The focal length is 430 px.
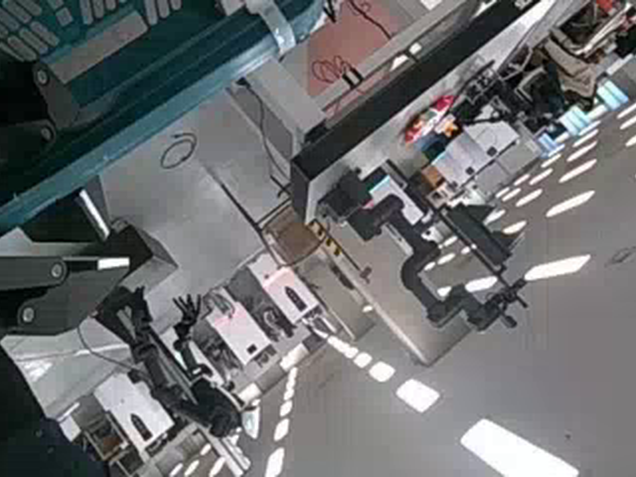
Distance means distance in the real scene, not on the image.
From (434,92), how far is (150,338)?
1780 mm

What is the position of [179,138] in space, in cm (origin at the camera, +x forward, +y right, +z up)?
(226.0, -73.1, 53.2)

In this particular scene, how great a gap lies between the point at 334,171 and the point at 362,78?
340 millimetres

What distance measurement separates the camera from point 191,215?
3.10m

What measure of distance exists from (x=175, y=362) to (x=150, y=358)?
6.94 inches

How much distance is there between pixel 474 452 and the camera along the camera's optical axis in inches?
124.79

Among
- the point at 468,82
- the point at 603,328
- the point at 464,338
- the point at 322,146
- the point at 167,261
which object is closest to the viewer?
the point at 322,146

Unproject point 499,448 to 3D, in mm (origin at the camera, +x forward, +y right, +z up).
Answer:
(2977, 1252, -1451)

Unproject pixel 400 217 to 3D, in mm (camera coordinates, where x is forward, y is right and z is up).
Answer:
(1737, 328, 83)

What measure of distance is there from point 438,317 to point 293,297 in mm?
4344

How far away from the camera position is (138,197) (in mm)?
2412

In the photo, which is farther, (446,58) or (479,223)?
(479,223)

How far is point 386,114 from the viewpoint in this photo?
55.29 inches

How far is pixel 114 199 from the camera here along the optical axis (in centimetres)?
226.4

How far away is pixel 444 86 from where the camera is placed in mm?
1553

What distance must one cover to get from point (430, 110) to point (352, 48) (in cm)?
75.1

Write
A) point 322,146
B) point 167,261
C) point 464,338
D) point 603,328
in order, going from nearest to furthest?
1. point 322,146
2. point 167,261
3. point 603,328
4. point 464,338

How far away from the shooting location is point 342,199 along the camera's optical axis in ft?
5.46

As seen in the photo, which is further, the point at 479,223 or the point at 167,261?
the point at 479,223

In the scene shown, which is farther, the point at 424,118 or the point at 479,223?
the point at 479,223

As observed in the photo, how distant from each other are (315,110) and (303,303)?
4.65 meters

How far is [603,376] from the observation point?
9.474 feet

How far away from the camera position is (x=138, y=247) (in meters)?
2.34
